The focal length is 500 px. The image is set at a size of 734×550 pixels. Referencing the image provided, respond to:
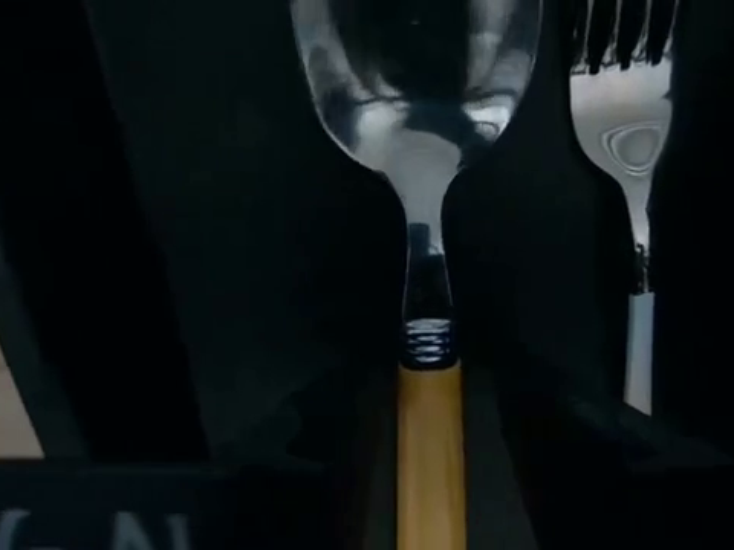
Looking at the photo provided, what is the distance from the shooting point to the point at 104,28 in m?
0.091

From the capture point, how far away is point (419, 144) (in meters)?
0.092

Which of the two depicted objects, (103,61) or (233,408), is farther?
(233,408)

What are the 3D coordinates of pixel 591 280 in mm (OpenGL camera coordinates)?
(50, -1, -107)

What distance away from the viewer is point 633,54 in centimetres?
9.3

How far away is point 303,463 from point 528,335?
0.070m

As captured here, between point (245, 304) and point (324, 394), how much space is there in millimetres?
39

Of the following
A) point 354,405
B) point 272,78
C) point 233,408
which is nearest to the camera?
point 354,405

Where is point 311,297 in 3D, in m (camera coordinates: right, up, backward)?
(-0.012, -0.005, -0.107)

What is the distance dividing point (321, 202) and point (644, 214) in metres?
0.068

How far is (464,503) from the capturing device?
0.324 ft

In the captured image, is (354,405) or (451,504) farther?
(451,504)

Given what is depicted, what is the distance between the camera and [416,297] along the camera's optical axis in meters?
0.099

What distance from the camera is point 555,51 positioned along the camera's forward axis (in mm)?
93

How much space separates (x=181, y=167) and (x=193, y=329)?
34 mm

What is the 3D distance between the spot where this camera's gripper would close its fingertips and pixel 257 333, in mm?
42

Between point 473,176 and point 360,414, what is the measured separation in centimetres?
5.3

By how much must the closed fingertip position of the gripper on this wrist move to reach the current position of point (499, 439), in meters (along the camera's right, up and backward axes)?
(0.015, -0.021, -0.012)

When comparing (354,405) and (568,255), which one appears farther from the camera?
(568,255)

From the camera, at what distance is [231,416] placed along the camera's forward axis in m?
0.116

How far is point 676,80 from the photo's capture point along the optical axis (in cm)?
9.4

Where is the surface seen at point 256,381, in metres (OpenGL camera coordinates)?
(-0.025, -0.024, -0.113)

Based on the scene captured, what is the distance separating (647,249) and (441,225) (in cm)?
4.7

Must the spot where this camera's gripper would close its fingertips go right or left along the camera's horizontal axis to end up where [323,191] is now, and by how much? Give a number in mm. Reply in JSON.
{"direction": "left", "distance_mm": 26}

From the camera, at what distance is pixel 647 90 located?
0.311 feet

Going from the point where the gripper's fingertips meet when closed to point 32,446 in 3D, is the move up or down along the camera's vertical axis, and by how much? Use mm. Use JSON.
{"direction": "down", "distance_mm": 20}

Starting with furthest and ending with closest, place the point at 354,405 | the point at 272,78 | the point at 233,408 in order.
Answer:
the point at 233,408
the point at 272,78
the point at 354,405
